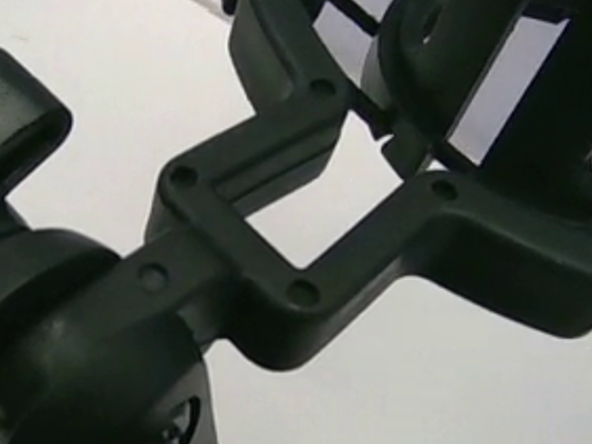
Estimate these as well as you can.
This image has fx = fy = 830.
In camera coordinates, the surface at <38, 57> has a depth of 60 cm.
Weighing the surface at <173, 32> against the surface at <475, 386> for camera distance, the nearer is the surface at <475, 386>.
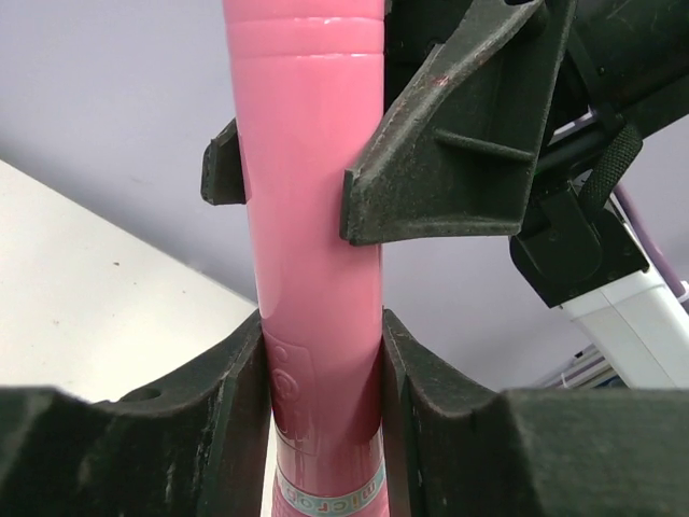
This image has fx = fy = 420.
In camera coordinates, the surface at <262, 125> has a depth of 8 cm.
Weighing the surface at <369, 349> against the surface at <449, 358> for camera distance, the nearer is the surface at <369, 349>.
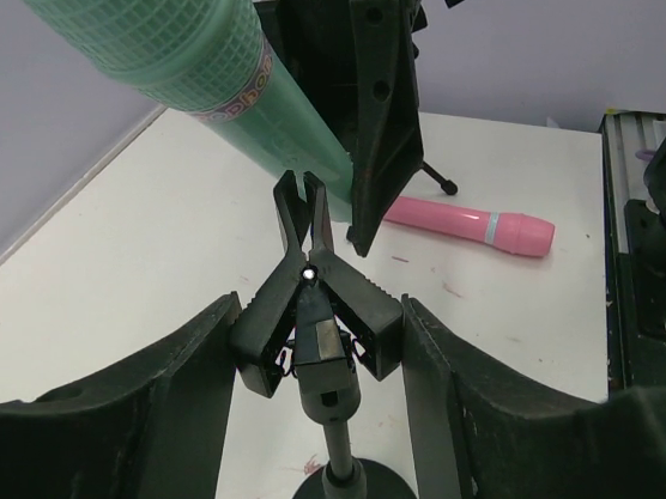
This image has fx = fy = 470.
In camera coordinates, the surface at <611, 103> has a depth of 69 cm.
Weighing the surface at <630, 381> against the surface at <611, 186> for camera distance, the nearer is the surface at <630, 381>.
